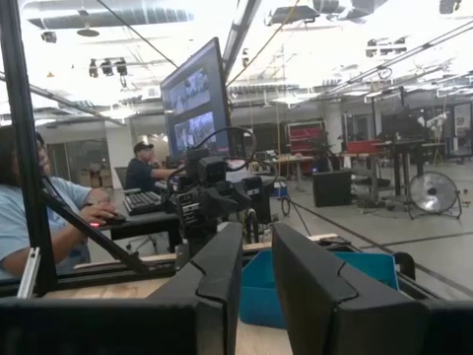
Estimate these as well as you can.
How far does the small blue basket at x=259, y=310 sit to either side of the jaws? Roughly is fine.
=> Relative to the jaws, the side-to-side position of the small blue basket at x=259, y=310 is 4 cm to the right.
How far is the small blue basket at x=259, y=310 beyond where the jaws currently end, along the gripper axis? Roughly is fine.
=> Along where the gripper points, the separation between its tips and the small blue basket at x=259, y=310 is 31 cm.
